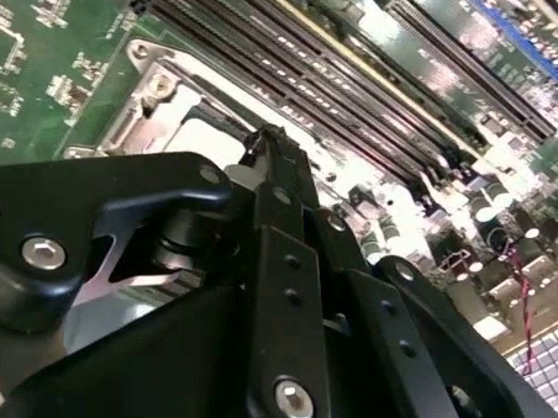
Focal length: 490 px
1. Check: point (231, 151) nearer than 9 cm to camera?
no
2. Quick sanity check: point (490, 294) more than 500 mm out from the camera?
no
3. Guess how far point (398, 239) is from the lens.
23.1 cm
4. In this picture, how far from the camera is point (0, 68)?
17.6 cm
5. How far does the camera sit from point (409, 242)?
24.3 cm
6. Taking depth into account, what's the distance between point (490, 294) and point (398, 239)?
5.7 cm
